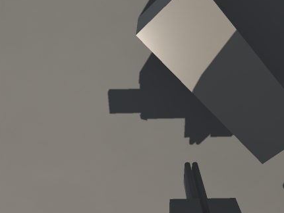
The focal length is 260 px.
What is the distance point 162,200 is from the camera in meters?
0.196

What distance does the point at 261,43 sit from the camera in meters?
0.139

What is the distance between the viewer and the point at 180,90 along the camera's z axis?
0.153 m

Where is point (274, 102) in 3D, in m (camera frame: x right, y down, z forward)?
(0.058, -0.002, 0.110)

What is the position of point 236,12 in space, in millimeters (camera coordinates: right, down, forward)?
(51, -50, 132)

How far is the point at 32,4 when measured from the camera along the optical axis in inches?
5.17

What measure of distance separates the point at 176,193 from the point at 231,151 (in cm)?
5.2

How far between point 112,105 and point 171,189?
80 mm

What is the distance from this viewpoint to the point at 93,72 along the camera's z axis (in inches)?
5.84

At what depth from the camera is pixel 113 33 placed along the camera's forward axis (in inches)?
5.43

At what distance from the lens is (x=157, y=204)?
198mm

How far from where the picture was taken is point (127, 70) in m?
0.148

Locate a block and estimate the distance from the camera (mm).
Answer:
(221, 68), 103 mm
